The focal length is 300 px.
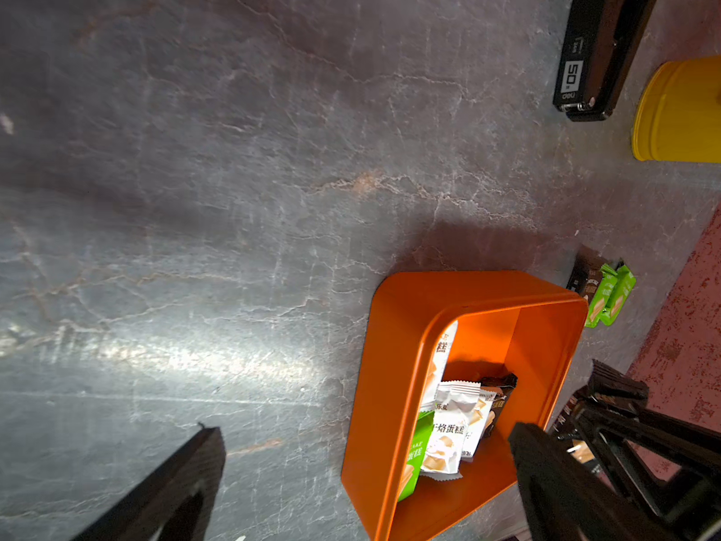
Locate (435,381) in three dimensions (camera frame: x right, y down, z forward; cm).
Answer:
(5.4, 7.4, 21.7)

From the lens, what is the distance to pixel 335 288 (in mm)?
191

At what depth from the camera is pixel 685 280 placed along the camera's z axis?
594 mm

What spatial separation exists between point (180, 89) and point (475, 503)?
0.350m

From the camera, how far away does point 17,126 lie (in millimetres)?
106

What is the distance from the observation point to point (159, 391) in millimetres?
157

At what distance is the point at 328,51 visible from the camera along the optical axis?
146 millimetres

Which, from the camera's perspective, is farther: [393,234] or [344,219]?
[393,234]

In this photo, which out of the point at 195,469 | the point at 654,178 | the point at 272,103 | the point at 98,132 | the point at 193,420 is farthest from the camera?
the point at 654,178

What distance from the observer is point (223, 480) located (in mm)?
193

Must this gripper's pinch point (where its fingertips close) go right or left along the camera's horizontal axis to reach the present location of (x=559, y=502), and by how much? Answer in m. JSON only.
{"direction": "right", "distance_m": 0.046}

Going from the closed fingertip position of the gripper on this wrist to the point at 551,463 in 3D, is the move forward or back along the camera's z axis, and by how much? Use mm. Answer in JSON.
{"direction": "back", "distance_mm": 20}

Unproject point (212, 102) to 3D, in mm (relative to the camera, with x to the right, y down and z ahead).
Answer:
(-62, -67, 130)

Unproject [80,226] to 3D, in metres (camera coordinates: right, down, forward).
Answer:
(-0.110, -0.016, 0.123)

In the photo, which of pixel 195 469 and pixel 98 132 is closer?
pixel 195 469

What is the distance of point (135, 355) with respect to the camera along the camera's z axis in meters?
0.147

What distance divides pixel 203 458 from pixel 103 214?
0.100 m

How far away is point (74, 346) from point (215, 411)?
74 mm

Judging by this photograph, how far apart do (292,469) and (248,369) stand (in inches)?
3.64

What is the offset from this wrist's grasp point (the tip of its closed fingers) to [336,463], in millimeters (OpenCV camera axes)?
(-22, 93, 146)

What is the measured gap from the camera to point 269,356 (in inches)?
7.18

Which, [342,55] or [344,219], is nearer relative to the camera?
[342,55]

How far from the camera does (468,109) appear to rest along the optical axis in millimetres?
198

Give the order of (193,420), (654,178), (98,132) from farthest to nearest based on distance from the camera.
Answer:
(654,178)
(193,420)
(98,132)

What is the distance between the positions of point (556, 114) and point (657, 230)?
35.0 cm

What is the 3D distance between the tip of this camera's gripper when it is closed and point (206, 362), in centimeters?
10.9

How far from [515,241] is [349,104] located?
0.631ft
